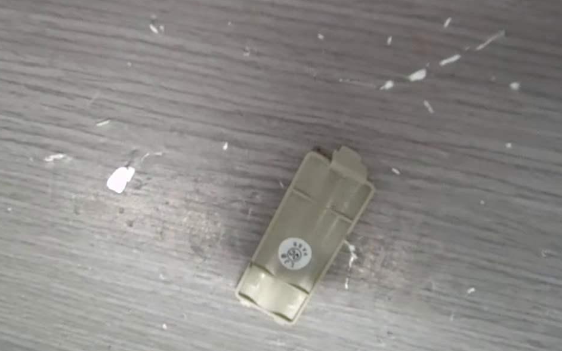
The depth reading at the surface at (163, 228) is 13.8 centimeters.
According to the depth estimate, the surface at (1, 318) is 15.0 centimeters from the camera.
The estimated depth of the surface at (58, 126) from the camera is 13.0 centimeters.
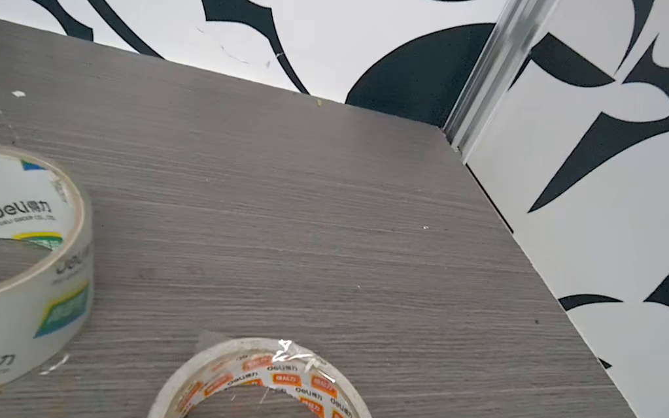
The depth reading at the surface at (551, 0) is 47.8 centimeters.
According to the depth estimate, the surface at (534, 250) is 45.2 centimeters from the camera.
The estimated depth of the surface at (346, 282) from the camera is 27.6 centimeters.
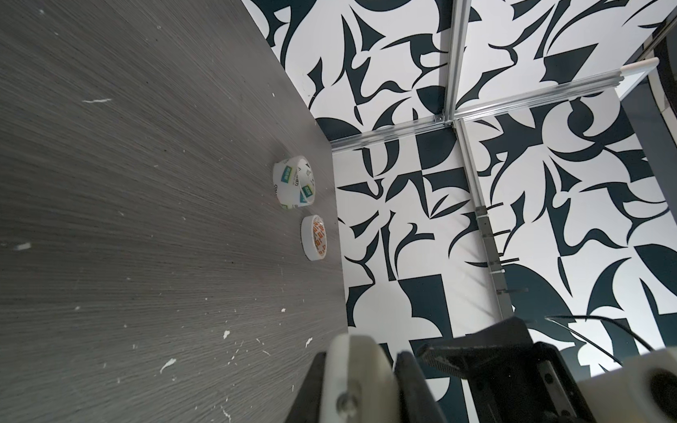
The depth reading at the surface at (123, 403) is 21.5 centimeters.
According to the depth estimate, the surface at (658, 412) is 11.0 centimeters from the camera.
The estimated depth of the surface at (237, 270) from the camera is 36.3 centimeters.
